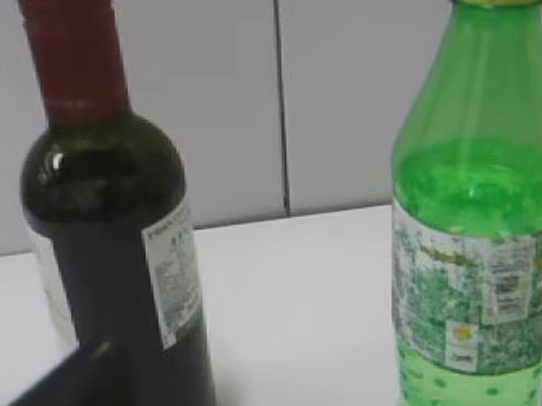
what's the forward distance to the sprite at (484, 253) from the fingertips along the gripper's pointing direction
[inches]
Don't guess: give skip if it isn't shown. 4.4 inches
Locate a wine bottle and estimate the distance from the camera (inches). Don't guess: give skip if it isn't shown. (105, 224), 10.6 inches
